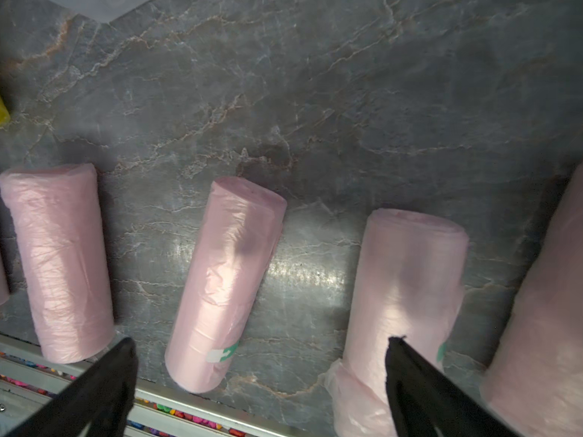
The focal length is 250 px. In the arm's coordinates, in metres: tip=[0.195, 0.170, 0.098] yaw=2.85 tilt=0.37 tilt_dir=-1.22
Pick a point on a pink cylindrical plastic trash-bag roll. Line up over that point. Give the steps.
Pink cylindrical plastic trash-bag roll: pixel (240, 231)
Spot straight below the gripper: (287, 265)
Offset right in the image ≈ -0.022 m
Offset up in the image ≈ 0.031 m
Image right, in the arm's axes = (cos(yaw), sin(yaw)) = (cos(2.85), sin(2.85)) = (-0.958, 0.287)
Image up, in the arm's axes = (-sin(yaw), cos(yaw)) = (-0.287, -0.958)
Move = offset right × image right + offset up × image up = -0.022 × (-0.958, 0.287) + 0.031 × (-0.287, -0.958) = (0.012, -0.036) m
Goal = tip + move = (0.195, 0.170) + (0.012, -0.036) = (0.207, 0.134) m
Distance to move = √(0.012² + (-0.036)²) = 0.038 m
Already lined up (within 0.02 m)? 0.038 ≥ 0.02, so no
